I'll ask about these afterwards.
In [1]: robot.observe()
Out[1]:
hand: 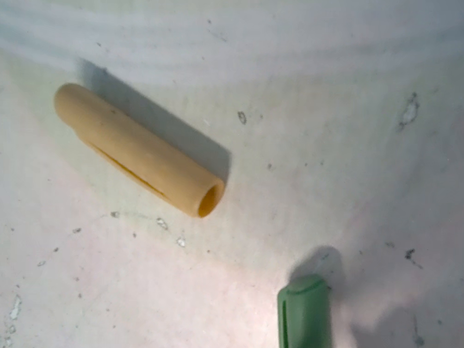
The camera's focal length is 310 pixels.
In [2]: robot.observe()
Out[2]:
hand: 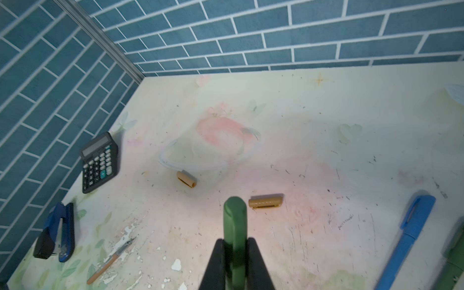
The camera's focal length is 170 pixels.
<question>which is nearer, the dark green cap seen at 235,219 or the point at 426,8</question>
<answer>The dark green cap seen at 235,219.</answer>
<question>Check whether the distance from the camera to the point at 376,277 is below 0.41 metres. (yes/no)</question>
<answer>Yes.</answer>
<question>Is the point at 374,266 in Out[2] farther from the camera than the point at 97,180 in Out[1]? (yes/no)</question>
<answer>Yes.</answer>
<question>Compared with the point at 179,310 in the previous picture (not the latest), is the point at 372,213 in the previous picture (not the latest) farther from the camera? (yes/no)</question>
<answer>No.</answer>
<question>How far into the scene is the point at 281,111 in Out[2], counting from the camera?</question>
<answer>0.370 metres.</answer>
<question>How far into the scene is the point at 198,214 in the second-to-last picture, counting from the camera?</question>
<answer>0.098 metres.</answer>
